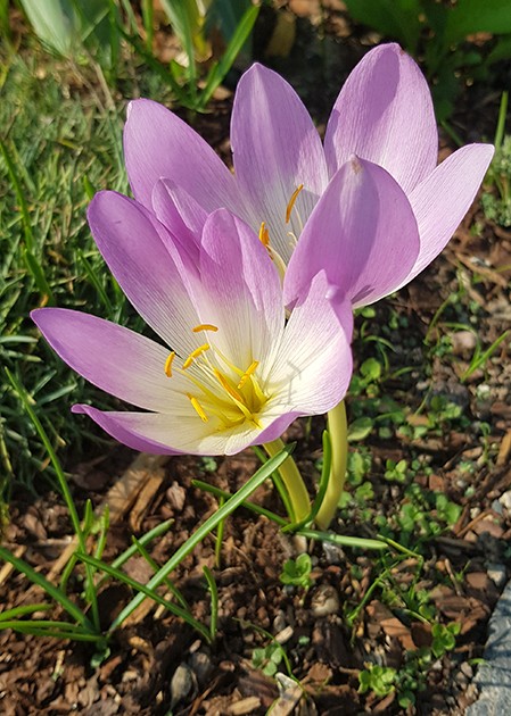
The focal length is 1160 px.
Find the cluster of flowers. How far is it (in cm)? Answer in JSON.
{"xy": [261, 256], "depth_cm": 36.0}
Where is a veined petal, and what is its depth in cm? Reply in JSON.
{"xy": [274, 155], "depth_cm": 39.2}
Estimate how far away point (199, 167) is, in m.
0.380
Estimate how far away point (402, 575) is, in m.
0.524
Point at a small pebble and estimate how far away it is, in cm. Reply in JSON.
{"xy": [181, 683], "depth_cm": 48.7}
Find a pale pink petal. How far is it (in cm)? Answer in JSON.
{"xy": [173, 432], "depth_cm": 37.9}
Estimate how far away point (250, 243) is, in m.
0.356
